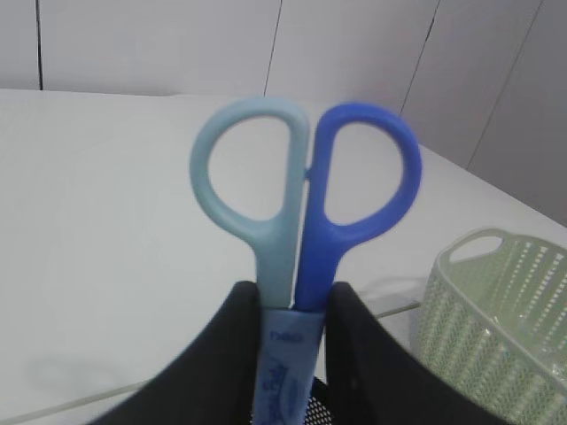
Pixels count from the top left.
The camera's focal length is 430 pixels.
### depth from camera for pixel 345,21
Use mm. A rough figure will do. Just the number.
913

### depth from camera for pixel 512,222
Use mm. A rough figure will do. Just the number.
619

### depth from camera for pixel 79,144
Use mm. A rough figure will do. Just the number.
550

### depth from camera for pixel 35,168
Use mm. A rough figure will do. Just the number.
480

### depth from camera for pixel 55,49
Use mm. A rough figure will do. Just the number.
691

### depth from camera for pixel 112,70
Use mm. A rough figure will do. Just the number.
748

### Tell me the distance between pixel 79,144 and pixel 215,58. Use mm. A rough figure will do. Just the number.
362

